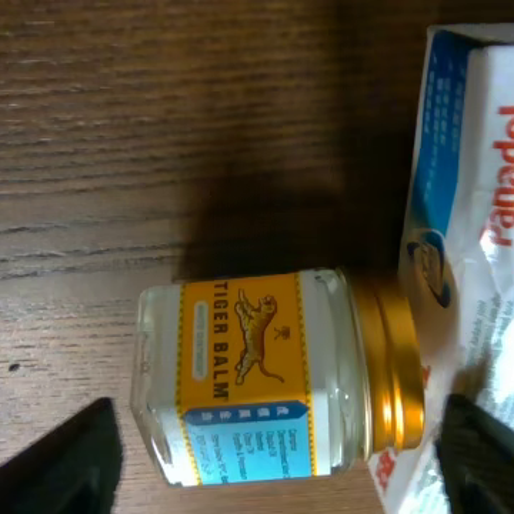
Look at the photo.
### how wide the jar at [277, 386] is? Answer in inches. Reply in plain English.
Roughly 2.1 inches.

